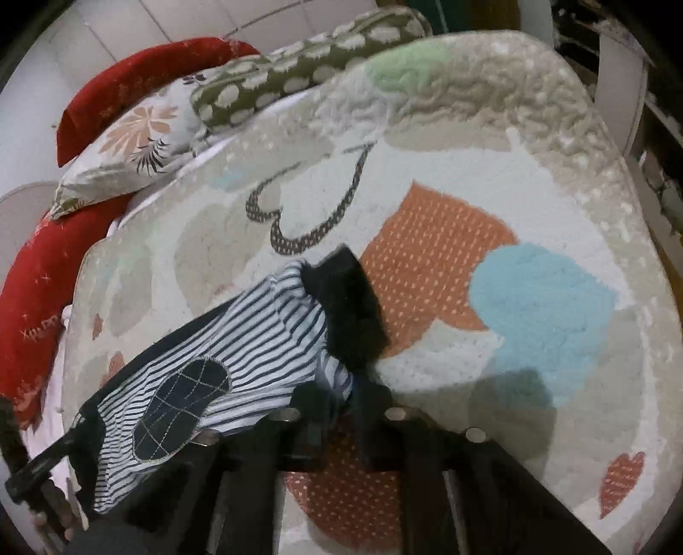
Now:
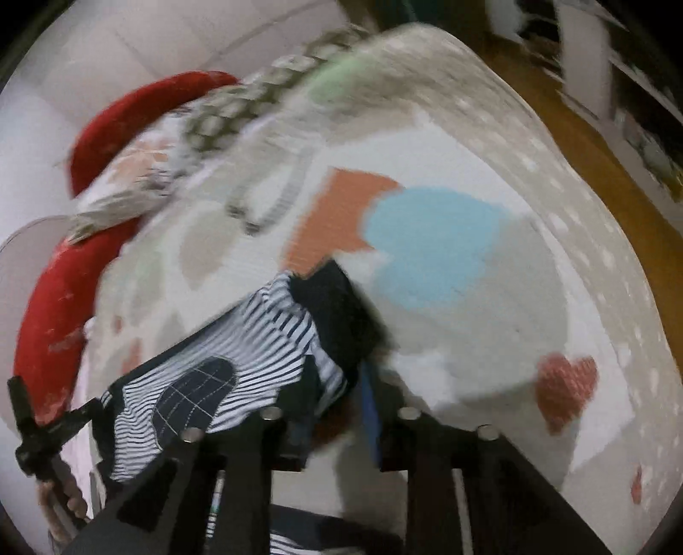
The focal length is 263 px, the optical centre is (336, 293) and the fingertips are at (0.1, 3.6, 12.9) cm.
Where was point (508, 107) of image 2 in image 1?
[605, 156]
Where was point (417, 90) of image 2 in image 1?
[513, 107]
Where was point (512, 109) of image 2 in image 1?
[608, 160]
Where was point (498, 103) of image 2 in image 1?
[597, 150]
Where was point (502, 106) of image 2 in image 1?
[600, 155]
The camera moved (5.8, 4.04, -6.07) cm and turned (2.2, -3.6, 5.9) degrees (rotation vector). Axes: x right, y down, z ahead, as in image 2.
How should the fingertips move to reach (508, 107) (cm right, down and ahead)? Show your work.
Match in image 1: (605, 156)
Lens distortion: too large to triangulate
Depth by eye ≈ 15.8 cm
Right of the camera ≈ 16.1 cm
Down from the camera ≈ -17.4 cm
Offset = (right, down, depth) - fingertips = (16.1, -17.4, 15.8) - (0.1, 3.6, 12.9) = (16.0, -21.0, 2.9) cm
Between the fingers? no
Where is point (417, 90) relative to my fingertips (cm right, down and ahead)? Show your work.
Match in image 1: (513, 107)
Lens distortion: too large to triangulate
Depth by eye ≈ 20.0 cm
Right of the camera ≈ 8.3 cm
Down from the camera ≈ -20.9 cm
Offset = (right, down, depth) - fingertips = (8.3, -20.9, 20.0) - (0.1, 3.6, 12.9) = (8.2, -24.5, 7.1) cm
Between the fingers? no
